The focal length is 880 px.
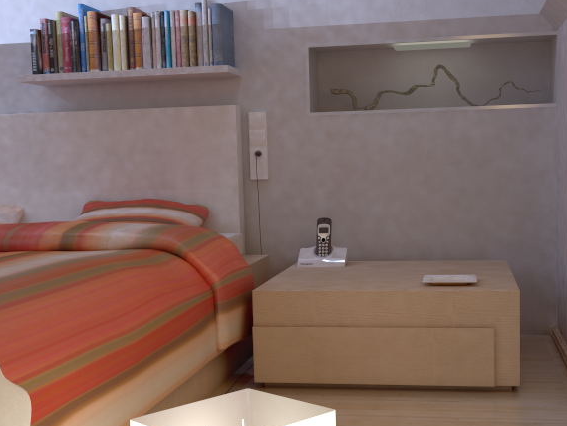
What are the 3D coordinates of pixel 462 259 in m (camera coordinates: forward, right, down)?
(3.69, 0.75, 0.20)

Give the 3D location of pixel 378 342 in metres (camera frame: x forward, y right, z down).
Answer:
(2.82, 0.30, 0.42)

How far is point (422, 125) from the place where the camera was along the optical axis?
3.69m

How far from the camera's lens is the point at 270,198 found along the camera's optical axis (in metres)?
3.84

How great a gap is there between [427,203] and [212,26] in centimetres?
114

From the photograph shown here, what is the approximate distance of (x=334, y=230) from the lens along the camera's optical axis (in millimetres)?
3790

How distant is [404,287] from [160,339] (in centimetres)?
97

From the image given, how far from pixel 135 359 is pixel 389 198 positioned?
1.93 meters

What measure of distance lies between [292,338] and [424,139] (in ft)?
4.00

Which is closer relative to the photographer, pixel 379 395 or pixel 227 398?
pixel 227 398

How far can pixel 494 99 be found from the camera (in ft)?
12.8

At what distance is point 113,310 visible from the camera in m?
2.05

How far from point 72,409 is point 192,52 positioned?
87.1 inches

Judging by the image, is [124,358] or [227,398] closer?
[227,398]

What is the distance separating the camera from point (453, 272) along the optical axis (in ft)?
10.5

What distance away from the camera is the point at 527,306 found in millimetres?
3648

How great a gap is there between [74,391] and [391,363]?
1.33 m

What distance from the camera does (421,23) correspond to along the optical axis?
12.0 feet

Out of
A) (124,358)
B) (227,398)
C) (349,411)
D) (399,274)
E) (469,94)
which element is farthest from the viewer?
(469,94)

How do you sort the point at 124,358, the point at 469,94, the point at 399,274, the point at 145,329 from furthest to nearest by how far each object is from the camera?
the point at 469,94
the point at 399,274
the point at 145,329
the point at 124,358

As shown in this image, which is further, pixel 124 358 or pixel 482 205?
pixel 482 205

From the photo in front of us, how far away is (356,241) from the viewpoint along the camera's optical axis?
149 inches

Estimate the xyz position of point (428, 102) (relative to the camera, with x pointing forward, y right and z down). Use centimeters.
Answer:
(397, 65, -49)
